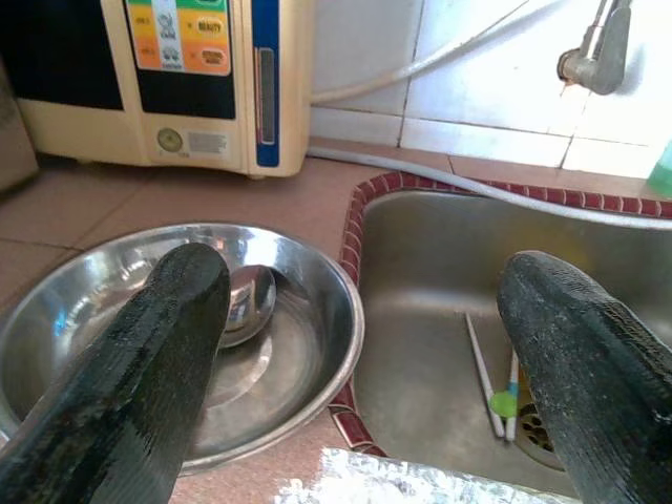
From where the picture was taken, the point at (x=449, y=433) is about 14.9 inches away.
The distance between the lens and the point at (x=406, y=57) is 17.5 inches.
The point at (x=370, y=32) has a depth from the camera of 17.1 inches.
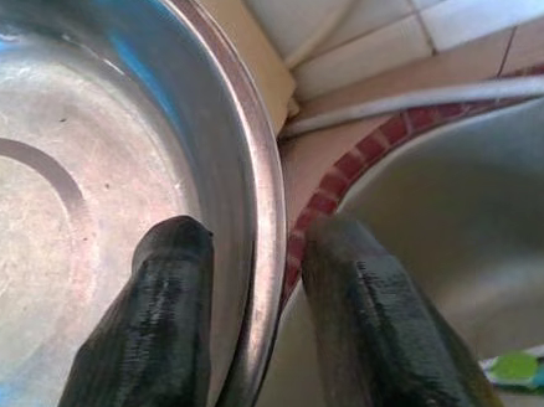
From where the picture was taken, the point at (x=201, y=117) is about 4.7 inches away.
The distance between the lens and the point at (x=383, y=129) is 14.0 inches.
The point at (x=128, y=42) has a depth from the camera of 5.1 inches.
